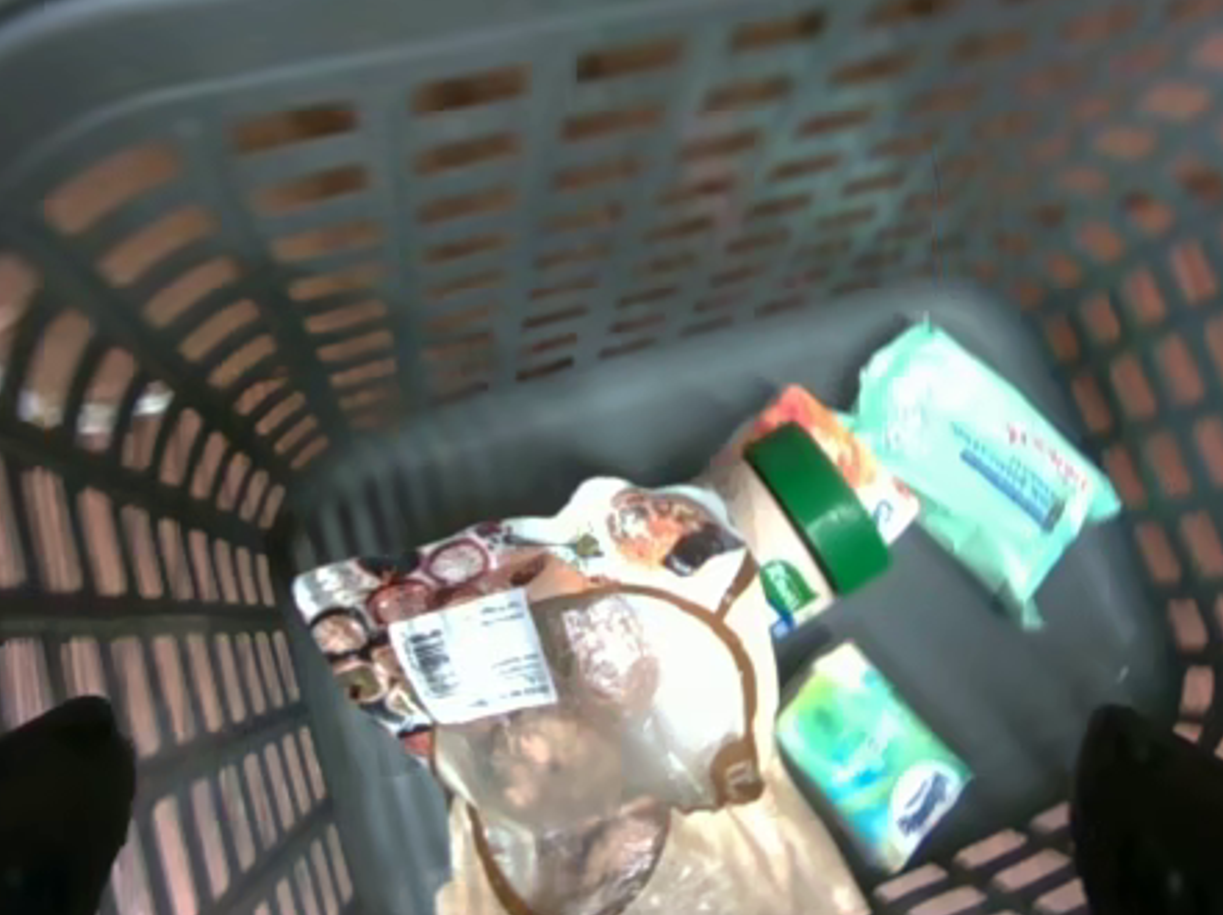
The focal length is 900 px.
measured distance the grey grid basket seen at column 259, row 198 to the teal packet seen at column 955, row 431: 0.308 meters
the teal packet seen at column 955, row 431 or the grey grid basket in front: The grey grid basket
the teal packet seen at column 955, row 431 grip opening: 0.070 meters
